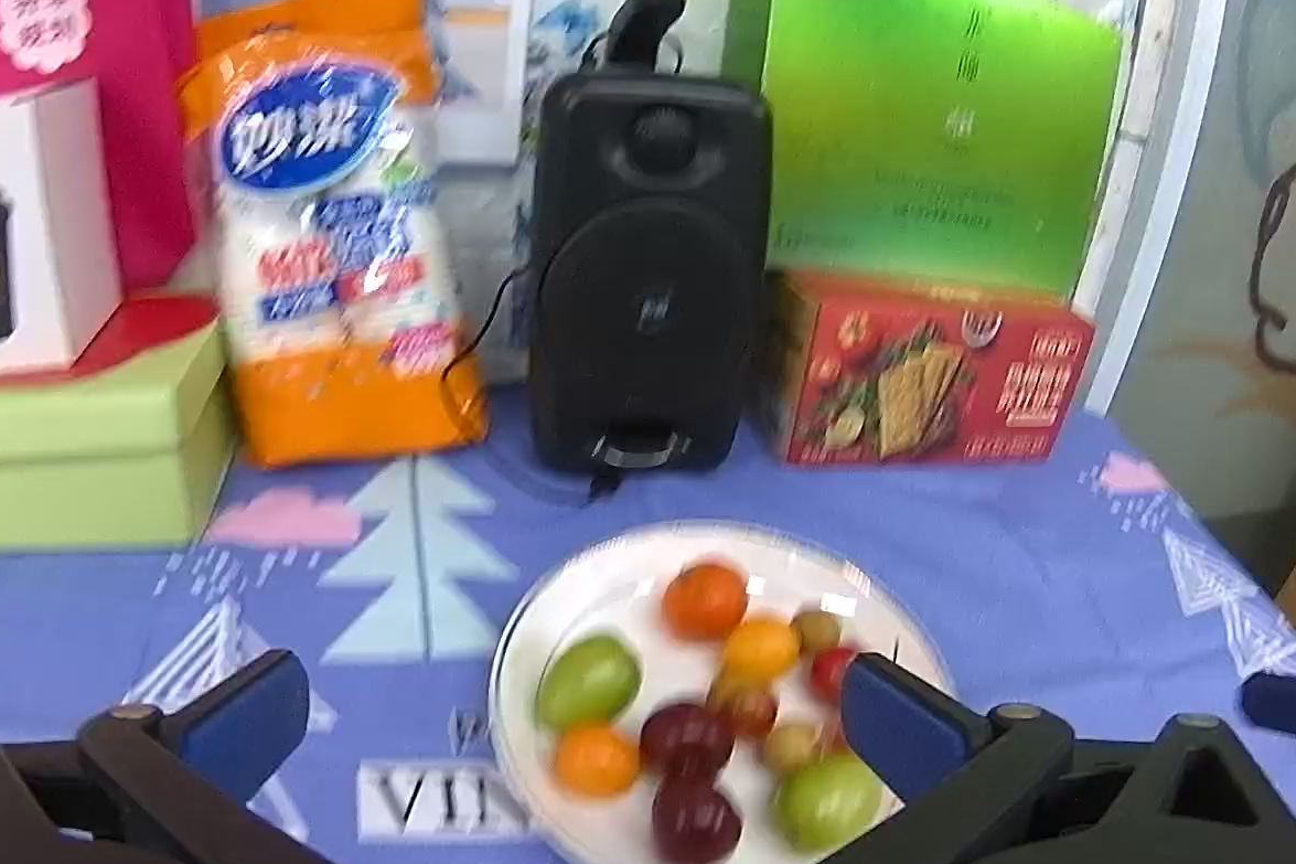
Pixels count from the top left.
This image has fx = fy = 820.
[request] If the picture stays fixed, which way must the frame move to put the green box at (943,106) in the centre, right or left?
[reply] right
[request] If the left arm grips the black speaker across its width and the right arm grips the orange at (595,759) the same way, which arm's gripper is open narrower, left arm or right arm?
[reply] right arm
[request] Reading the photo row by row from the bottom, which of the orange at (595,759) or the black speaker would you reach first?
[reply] the orange
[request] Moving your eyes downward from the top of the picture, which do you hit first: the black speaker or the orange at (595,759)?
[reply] the black speaker
